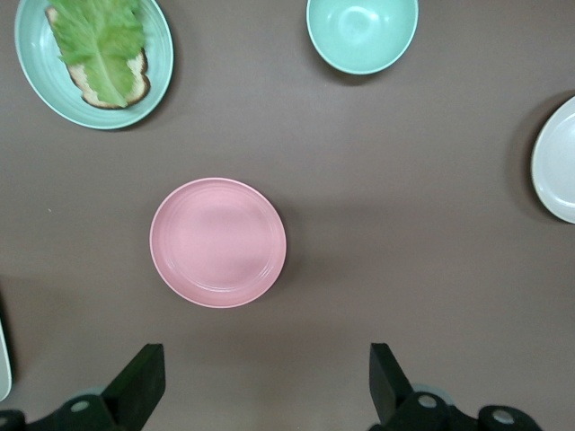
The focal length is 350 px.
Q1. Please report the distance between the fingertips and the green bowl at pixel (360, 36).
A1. About 17.2 in straight-line.

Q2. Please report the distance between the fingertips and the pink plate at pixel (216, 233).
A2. About 14.8 in straight-line.

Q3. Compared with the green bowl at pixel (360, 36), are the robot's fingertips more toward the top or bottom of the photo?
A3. The robot's fingertips are nearer the bottom of the photo than the green bowl at pixel (360, 36).

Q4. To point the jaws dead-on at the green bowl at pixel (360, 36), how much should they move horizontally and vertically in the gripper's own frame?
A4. Shift 4.0 in to the right and 10.9 in up.

